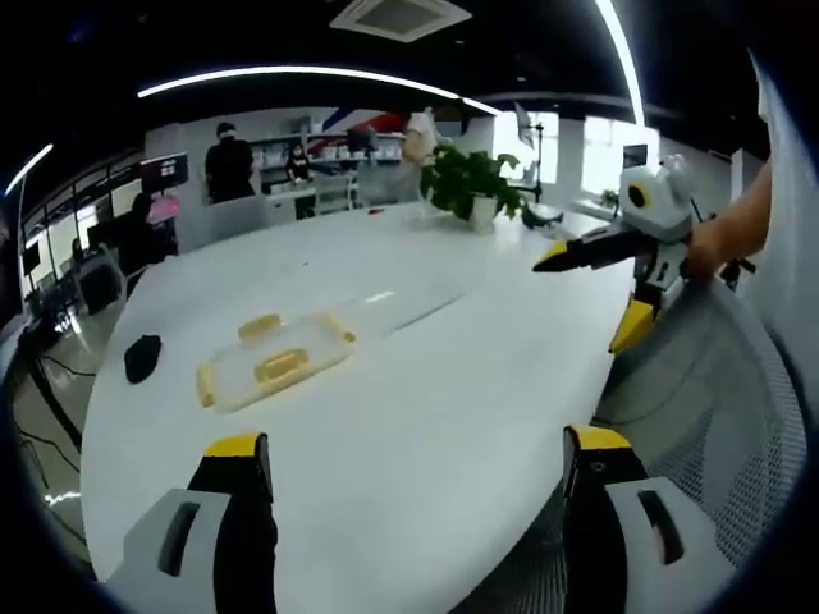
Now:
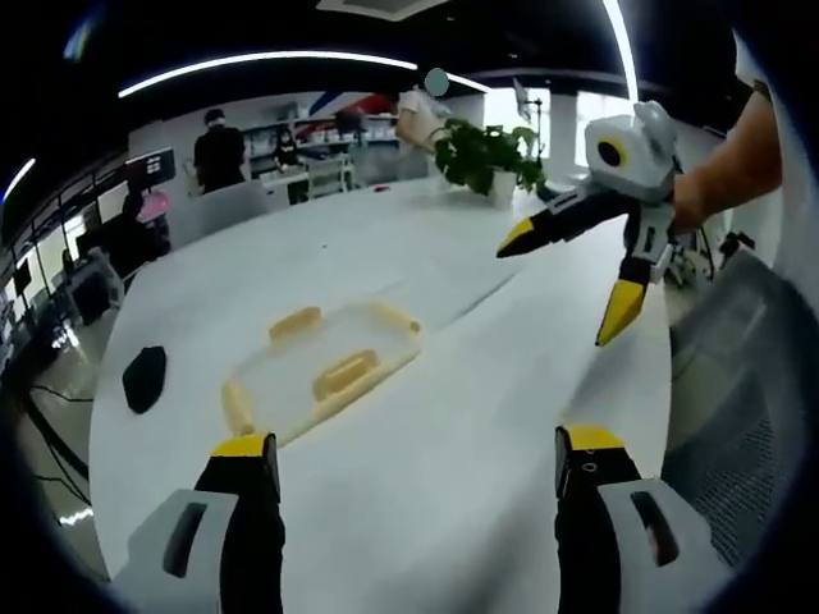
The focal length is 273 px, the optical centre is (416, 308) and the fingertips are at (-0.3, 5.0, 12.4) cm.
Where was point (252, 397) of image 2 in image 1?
[216, 378]
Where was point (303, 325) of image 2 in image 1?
[264, 328]
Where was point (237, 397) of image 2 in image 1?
[205, 378]
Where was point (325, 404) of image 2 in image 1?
[265, 386]
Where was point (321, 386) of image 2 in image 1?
[262, 372]
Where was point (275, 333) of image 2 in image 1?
[243, 332]
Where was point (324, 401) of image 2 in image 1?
[264, 383]
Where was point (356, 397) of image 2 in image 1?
[291, 383]
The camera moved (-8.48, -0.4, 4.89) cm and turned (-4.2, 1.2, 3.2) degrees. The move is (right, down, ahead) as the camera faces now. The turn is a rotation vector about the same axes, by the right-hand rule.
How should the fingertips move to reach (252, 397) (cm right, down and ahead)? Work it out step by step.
Same point in image 1: (216, 378)
Lens distortion: too large to triangulate
Depth by eye ~ 20.6 cm
Right of the camera ~ -14.9 cm
Down from the camera ~ 8.1 cm
Offset = (right, down, depth) - fingertips = (-14.9, 8.1, 20.6) - (-0.3, 5.0, 12.4) = (-14.6, 3.1, 8.2) cm
If I closed now, would that point be between the fingertips? no
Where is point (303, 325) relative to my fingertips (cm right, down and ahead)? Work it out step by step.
Same point in image 1: (264, 328)
Lens distortion: too large to triangulate
Depth by eye ~ 26.4 cm
Right of the camera ~ -11.6 cm
Down from the camera ~ 1.8 cm
Offset = (right, down, depth) - fingertips = (-11.6, 1.8, 26.4) - (-0.3, 5.0, 12.4) = (-11.3, -3.2, 14.0) cm
If I closed now, would that point be between the fingertips? no
